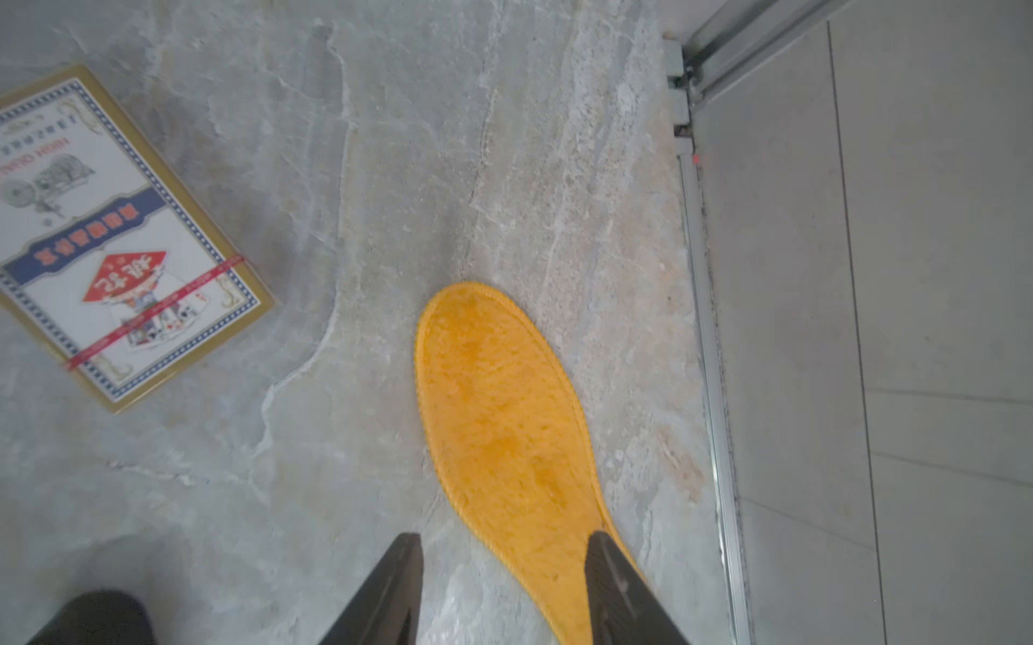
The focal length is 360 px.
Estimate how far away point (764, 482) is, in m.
0.27
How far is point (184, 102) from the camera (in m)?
0.14
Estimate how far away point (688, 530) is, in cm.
23.3
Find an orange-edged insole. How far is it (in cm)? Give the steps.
Position in the image: (500, 406)
Opposite edges: (444, 491), (590, 440)
Size in the image = √((590 - 444)² + (491 - 440)²) = 155 px
True size ≈ 8.1 cm
Depth = focal length · true size / size in the image = 360 · 8.1 / 155 = 18.8 cm
